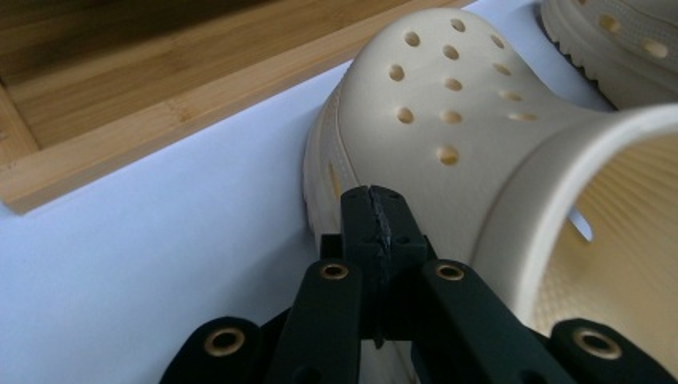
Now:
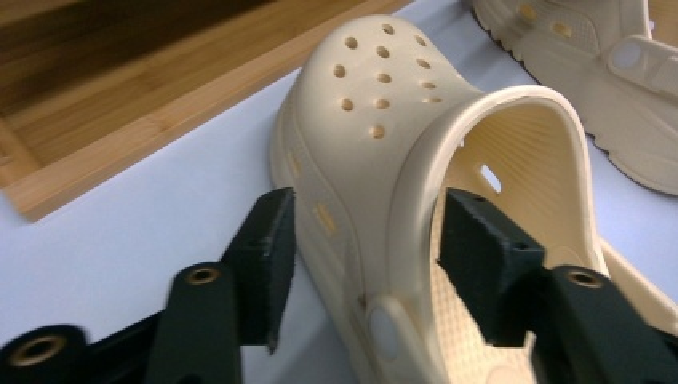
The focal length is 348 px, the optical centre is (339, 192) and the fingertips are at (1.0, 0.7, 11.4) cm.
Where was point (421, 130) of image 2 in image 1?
[517, 158]
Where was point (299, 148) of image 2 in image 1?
[341, 164]
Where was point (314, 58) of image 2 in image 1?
[366, 54]
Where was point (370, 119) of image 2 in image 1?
[436, 136]
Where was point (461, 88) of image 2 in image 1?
[558, 103]
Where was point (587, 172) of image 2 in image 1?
out of view
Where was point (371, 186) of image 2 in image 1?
[441, 232]
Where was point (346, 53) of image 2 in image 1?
[405, 51]
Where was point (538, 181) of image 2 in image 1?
[646, 238]
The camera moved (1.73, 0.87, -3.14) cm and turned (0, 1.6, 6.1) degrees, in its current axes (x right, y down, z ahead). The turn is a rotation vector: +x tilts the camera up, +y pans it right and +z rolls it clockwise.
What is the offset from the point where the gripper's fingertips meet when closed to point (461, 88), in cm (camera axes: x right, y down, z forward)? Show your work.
Same point in image 1: (558, 103)
Lens distortion: small
Corrected for the turn = (558, 103) rotated by (0, -1.6, -6.1) degrees = (534, 83)
Parallax in x = 534 - 461 = 73 px
Pixels from centre = 534 - 339 = 195 px
Depth = (focal length * move right - pixels from centre * move ahead) / parallax = (348 * 1.73 - 195 * (-3.14)) / 73 = (602.04 - (-612.3)) / 73 = 1214.34 / 73 = 16.6 cm
Right of the camera = (x - centre x) * depth / focal length = (461 - 339) * 16.6 / 348 = 5.8 cm
Down from the camera = (y - centre y) * depth / focal length = (88 - 192) * 16.6 / 348 = -5.0 cm
From the fingertips = (right, down, depth) - fingertips = (5.8, -5.0, 16.6) - (1.0, 0.7, 11.4) = (4.8, -5.7, 5.2) cm
Would closing now pinch that exact spot? no
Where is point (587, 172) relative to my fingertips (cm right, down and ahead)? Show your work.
Same point in image 1: out of view, so can't triangulate
Depth by eye: about 13.4 cm
Right of the camera: about 9.7 cm
Down from the camera: about -0.8 cm
From the fingertips = (right, down, depth) - fingertips = (9.7, -0.8, 13.4) - (1.0, 0.7, 11.4) = (8.7, -1.5, 2.0) cm
Would closing now pinch that exact spot? no
